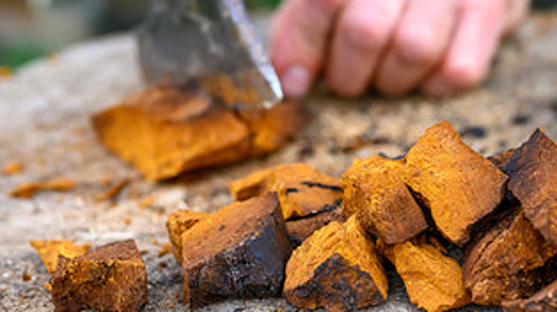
longest dimension the chaga mushroom chunk at (183, 132) -> 8.1 cm.
